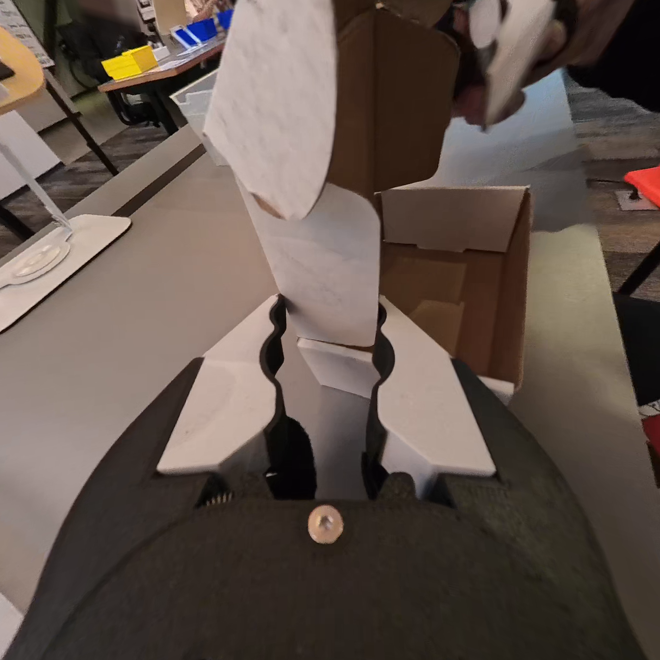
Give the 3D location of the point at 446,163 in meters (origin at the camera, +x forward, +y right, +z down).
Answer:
(0.334, 0.138, -0.196)

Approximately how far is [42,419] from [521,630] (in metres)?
0.326

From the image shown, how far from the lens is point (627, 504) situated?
13.0cm

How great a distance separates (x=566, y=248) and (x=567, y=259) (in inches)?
0.50

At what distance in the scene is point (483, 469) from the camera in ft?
0.203

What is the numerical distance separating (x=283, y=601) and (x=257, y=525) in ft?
0.037

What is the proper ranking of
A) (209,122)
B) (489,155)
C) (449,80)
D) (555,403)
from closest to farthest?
(209,122), (449,80), (555,403), (489,155)

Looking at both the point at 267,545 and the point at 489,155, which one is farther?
the point at 489,155

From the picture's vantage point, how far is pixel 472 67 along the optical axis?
190 mm

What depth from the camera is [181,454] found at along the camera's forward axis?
0.064 meters

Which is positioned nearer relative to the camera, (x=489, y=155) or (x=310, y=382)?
(x=310, y=382)

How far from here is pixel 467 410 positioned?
75 millimetres

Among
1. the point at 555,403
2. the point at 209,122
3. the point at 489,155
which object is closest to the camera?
the point at 209,122

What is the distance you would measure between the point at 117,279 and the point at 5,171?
4.758 meters

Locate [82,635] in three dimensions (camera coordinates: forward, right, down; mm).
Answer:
(38, -33, 41)

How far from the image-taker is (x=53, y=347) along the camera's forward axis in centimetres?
28.3

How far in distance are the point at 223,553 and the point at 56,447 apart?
0.257m

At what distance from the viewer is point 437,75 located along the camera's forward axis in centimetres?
11.3

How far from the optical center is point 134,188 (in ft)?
1.648

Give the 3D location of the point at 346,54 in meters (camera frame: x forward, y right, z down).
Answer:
(0.073, 0.004, -0.072)

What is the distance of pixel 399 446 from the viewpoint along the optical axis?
0.067m

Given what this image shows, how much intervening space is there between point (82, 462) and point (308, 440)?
16.5 centimetres

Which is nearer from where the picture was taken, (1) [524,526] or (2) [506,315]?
(1) [524,526]
